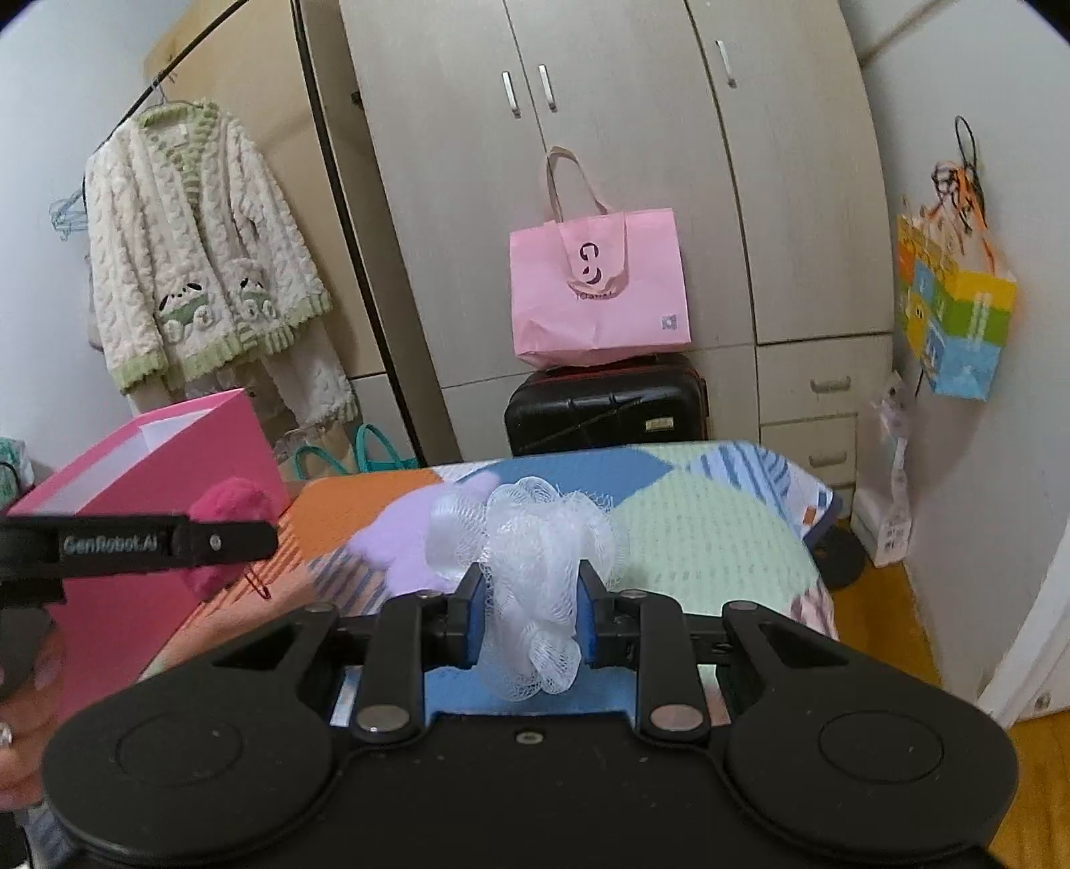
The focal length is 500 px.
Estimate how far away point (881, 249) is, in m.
0.768
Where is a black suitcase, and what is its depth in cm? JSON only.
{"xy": [648, 400], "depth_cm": 80.1}
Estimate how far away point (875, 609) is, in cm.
86.6
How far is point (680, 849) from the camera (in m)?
0.036
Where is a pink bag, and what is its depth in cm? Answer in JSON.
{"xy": [600, 294], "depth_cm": 82.5}
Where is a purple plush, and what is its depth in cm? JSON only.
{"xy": [392, 544], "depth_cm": 25.4}
